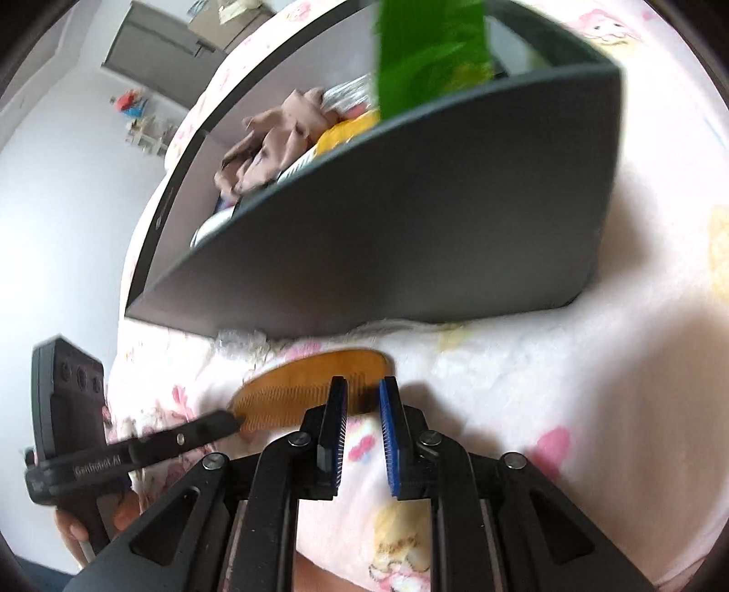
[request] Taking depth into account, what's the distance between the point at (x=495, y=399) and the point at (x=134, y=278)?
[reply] 11.0 inches
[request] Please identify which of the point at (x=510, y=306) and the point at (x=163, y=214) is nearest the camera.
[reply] the point at (x=510, y=306)
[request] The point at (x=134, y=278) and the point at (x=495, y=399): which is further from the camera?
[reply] the point at (x=134, y=278)
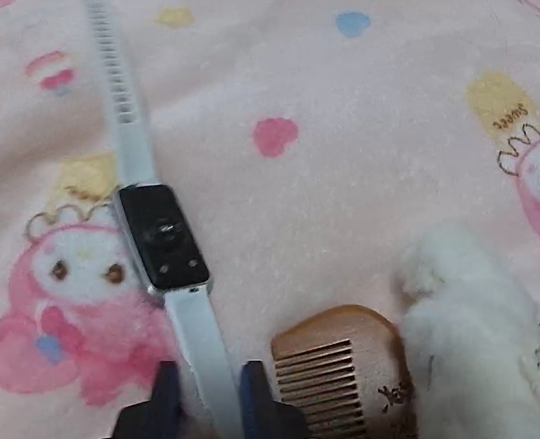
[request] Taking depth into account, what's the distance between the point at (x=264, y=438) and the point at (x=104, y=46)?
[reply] 6.5 inches
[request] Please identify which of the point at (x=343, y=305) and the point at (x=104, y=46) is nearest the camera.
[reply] the point at (x=343, y=305)
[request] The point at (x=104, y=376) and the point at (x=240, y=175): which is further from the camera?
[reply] the point at (x=240, y=175)
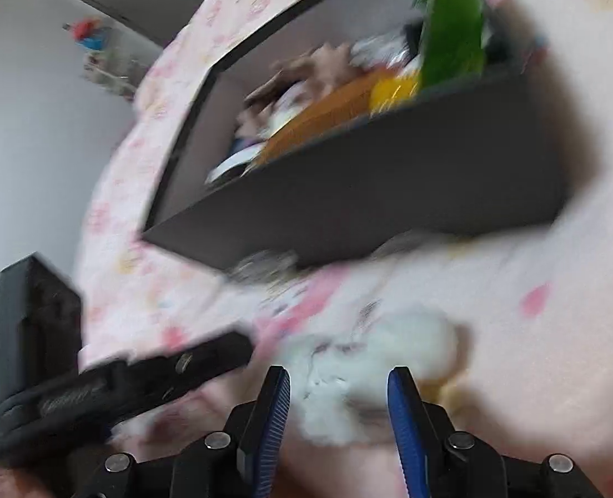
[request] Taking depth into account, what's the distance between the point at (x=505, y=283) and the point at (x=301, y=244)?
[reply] 4.6 inches
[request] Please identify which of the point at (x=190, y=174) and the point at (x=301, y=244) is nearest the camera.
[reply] the point at (x=301, y=244)
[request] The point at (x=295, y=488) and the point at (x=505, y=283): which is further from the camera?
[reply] the point at (x=295, y=488)
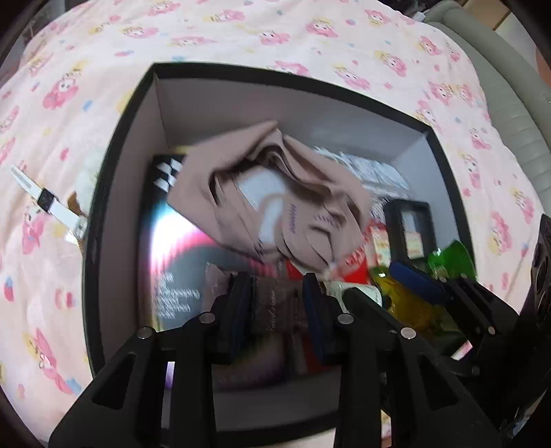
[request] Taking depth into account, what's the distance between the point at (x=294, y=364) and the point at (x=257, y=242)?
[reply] 3.8 inches
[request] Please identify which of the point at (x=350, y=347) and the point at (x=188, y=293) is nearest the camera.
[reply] the point at (x=350, y=347)
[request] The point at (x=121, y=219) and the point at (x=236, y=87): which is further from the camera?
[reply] the point at (x=236, y=87)
